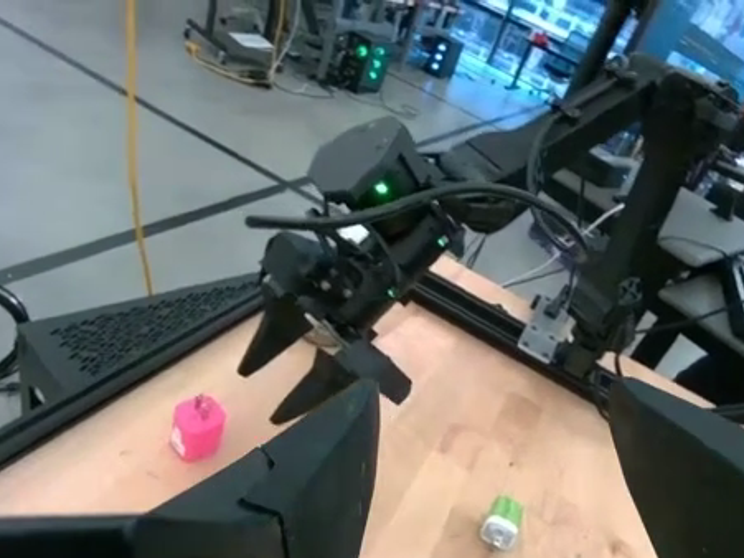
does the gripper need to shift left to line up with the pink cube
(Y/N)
Y
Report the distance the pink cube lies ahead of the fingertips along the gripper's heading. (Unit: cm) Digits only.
26.8
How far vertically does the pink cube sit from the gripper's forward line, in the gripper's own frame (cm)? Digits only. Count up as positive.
-18.1
